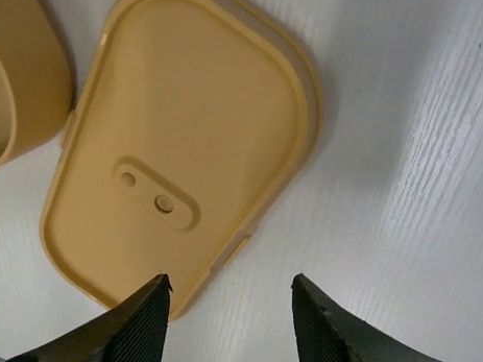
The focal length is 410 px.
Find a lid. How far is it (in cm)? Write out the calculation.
Position in the image: (193, 123)
Opposite edges: (82, 91), (262, 213)
Size in the image = sqrt((262 - 82)**2 + (213 - 91)**2) = 217 px
Actual size ~ 9.5 cm
Depth = focal length * actual size / size in the image = 410 * 9.5 / 217 = 17.9 cm
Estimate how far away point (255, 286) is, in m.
0.220
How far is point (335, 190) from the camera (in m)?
0.178
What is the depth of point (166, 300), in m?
0.132
